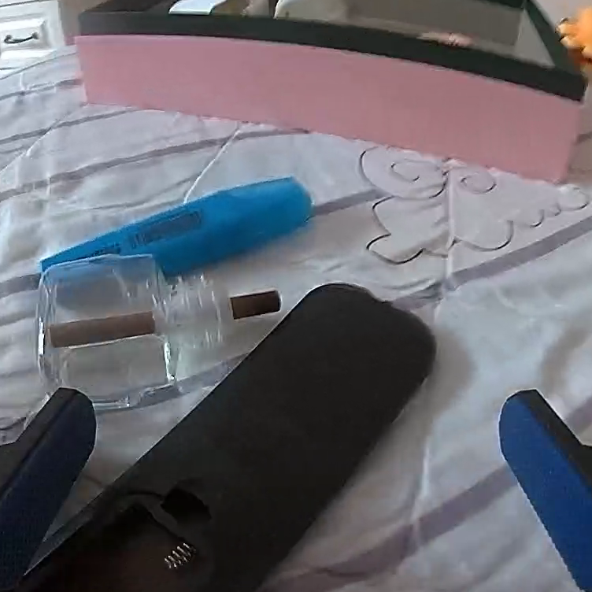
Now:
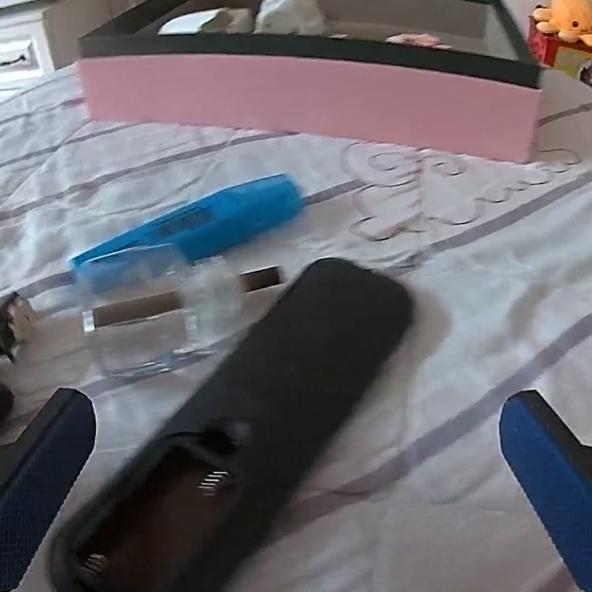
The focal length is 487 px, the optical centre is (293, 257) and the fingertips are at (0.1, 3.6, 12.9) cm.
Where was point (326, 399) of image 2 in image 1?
[321, 460]
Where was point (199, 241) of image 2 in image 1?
[184, 251]
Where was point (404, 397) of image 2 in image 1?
[415, 459]
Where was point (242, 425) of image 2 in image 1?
[215, 486]
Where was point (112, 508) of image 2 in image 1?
[58, 570]
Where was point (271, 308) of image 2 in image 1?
[262, 340]
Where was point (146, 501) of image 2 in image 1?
[101, 566]
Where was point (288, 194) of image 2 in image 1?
[294, 202]
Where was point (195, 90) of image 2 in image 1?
[202, 77]
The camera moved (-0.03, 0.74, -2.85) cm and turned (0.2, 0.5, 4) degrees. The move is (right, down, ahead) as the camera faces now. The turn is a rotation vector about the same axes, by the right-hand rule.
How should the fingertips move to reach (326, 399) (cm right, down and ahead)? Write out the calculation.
Match in image 1: (321, 460)
Lens distortion: too large to triangulate
Estimated depth ≈ 14.0 cm
Right of the camera = (x - centre x) · depth / focal length = (326 - 293) · 14.0 / 487 = 0.9 cm
Down from the camera = (y - centre y) · depth / focal length = (399 - 257) · 14.0 / 487 = 4.1 cm
From the fingertips = (right, down, depth) - fingertips = (0.9, 4.1, 14.0) - (0.1, 3.6, 12.9) = (0.8, 0.5, 1.1) cm
Would closing now pinch that exact spot? maybe
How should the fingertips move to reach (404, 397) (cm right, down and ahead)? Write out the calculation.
Match in image 1: (415, 459)
Lens distortion: too large to triangulate
Estimated depth ≈ 14.5 cm
Right of the camera ≈ 3.5 cm
Down from the camera ≈ 4.4 cm
From the fingertips = (right, down, depth) - fingertips = (3.5, 4.4, 14.5) - (0.1, 3.6, 12.9) = (3.4, 0.8, 1.6) cm
Would closing now pinch that exact spot? maybe
